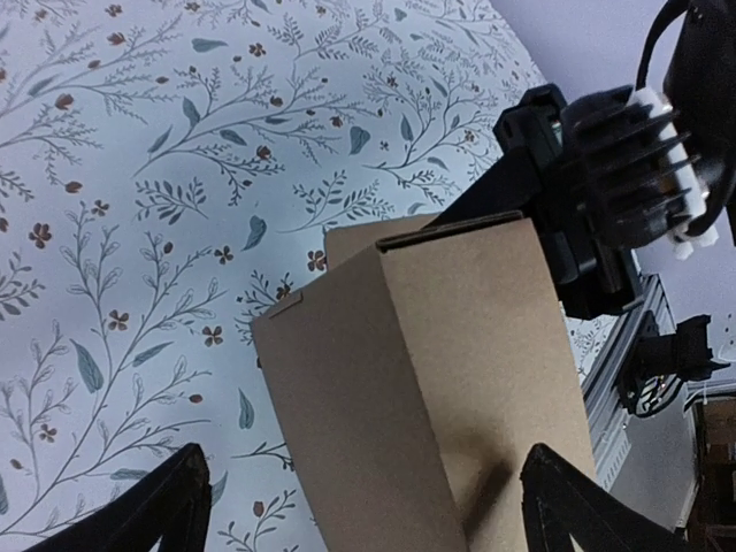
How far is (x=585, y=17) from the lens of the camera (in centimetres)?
51.2

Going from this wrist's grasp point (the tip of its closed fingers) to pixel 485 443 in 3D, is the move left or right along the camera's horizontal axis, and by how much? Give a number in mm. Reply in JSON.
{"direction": "right", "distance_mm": 32}

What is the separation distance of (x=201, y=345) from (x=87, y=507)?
0.134m

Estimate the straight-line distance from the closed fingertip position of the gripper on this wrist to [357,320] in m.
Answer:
0.042

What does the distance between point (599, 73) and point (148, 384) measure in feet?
2.524

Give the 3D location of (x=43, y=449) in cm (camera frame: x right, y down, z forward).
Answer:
(-19.4, 10.8, 16.4)

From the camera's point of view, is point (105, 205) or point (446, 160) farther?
point (446, 160)

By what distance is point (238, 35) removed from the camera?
0.984 feet

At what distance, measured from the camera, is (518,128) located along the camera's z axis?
142mm

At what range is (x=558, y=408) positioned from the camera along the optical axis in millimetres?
106

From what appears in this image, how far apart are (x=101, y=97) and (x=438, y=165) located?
30.9 cm

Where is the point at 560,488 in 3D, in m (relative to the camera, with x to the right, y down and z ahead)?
(0.044, 0.049, 0.071)

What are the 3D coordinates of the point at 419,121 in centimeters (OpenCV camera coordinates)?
(5.6, -15.1, 37.8)

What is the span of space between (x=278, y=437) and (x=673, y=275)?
755mm

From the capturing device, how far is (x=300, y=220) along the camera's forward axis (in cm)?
28.8

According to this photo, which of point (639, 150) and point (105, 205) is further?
point (105, 205)

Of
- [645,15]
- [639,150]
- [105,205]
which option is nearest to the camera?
[639,150]

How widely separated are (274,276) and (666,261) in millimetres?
723

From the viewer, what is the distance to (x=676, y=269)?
590 millimetres

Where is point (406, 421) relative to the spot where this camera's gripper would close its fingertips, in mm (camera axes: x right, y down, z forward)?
(11, -13, 6)

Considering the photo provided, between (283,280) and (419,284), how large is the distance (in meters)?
0.186

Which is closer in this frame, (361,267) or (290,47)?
(361,267)

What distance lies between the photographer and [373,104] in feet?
1.161

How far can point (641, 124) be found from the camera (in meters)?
0.065

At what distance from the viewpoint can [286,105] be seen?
1.005 ft

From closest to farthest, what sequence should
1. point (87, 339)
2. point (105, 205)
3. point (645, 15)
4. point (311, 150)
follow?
point (87, 339), point (105, 205), point (311, 150), point (645, 15)

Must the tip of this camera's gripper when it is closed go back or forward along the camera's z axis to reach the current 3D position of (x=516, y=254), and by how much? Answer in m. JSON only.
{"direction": "forward", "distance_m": 0.022}
